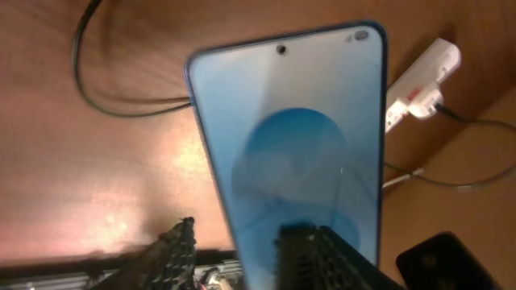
1. Compare the phone at [287, 89] and the white adapter: which is nearer the fingertips?
Options: the white adapter | the phone
the phone
